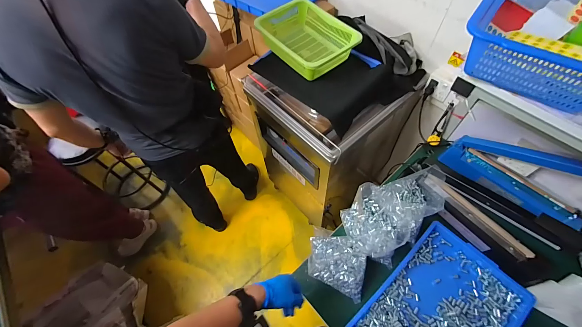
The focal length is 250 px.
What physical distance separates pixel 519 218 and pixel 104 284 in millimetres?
1640

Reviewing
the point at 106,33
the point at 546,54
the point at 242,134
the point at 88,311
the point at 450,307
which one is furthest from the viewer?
the point at 242,134

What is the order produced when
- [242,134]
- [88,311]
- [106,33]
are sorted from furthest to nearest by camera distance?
[242,134], [88,311], [106,33]

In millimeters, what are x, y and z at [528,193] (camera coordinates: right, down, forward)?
(697, 88, 743)

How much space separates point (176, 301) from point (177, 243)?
1.029 feet

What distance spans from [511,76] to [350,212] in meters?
0.474

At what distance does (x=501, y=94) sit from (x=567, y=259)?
539mm

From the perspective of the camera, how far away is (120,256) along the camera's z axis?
4.745 feet

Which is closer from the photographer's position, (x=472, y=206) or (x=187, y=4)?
(x=472, y=206)

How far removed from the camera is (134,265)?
1.471 m

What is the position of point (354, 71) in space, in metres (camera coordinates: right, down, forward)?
(0.218, -0.316, 0.871)

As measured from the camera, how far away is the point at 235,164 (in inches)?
54.61

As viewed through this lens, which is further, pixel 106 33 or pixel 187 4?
pixel 187 4

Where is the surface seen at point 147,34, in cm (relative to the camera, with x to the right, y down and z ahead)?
(-33.0, -29.8, 58.2)

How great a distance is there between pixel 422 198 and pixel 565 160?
34.3 centimetres

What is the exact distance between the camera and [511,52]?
1.333 ft

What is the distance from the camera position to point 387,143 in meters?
1.195

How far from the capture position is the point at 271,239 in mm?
1511

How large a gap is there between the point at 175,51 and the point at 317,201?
2.564 ft

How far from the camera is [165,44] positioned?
2.059 feet

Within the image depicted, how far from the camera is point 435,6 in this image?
79.7 centimetres

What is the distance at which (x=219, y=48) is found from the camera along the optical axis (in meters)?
0.796
